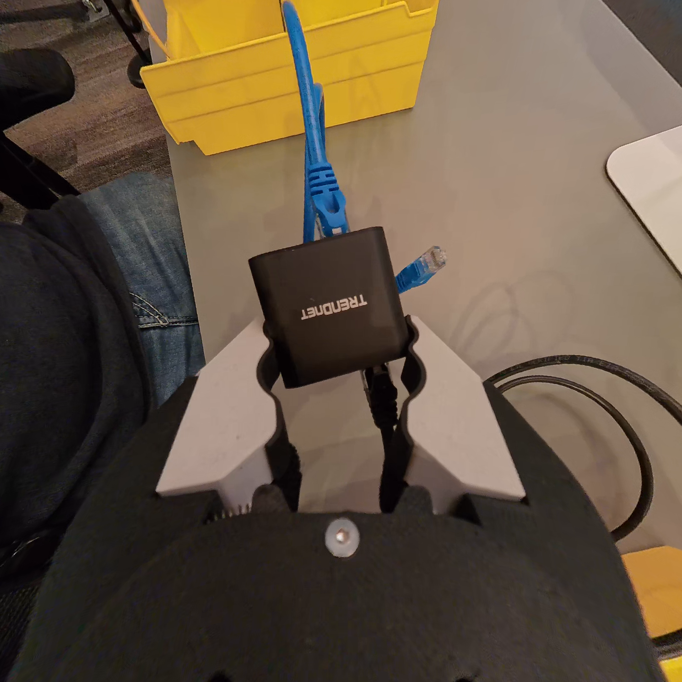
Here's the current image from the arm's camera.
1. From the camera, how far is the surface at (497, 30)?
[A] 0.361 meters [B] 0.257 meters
A
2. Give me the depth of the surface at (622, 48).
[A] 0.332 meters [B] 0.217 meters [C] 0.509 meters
A
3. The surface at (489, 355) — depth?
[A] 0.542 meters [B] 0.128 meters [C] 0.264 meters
C
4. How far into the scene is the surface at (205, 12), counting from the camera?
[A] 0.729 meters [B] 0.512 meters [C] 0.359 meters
C
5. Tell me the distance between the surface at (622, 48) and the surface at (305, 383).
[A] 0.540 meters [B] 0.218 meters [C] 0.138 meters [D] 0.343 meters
A
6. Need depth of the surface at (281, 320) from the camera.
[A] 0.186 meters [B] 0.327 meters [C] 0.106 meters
C
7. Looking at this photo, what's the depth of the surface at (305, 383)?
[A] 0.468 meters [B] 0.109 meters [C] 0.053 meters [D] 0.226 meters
B
